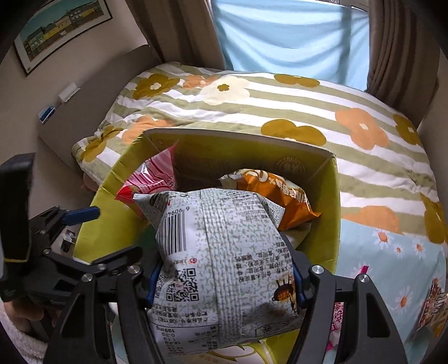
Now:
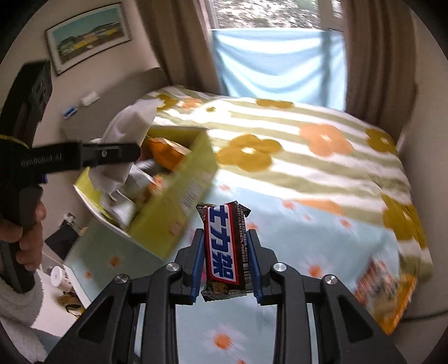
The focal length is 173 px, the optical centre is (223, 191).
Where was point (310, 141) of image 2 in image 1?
[350, 131]
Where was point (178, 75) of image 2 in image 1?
[171, 51]
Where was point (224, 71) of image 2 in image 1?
[228, 43]
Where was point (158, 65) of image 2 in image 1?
[146, 42]
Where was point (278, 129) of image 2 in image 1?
[313, 113]
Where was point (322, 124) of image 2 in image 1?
[355, 109]
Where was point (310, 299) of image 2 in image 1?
on the gripper
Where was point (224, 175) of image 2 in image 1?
hidden
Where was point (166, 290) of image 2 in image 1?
on the gripper
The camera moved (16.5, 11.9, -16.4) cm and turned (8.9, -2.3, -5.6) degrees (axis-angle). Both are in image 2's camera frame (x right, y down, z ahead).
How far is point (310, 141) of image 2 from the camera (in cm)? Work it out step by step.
Match in image 1: (350, 131)
Lens distortion: too large to triangulate
Estimated depth ≈ 71.9 cm
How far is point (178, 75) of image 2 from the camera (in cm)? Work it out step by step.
Match in image 1: (171, 51)
Lens distortion: too large to triangulate
Estimated depth ≈ 131.6 cm
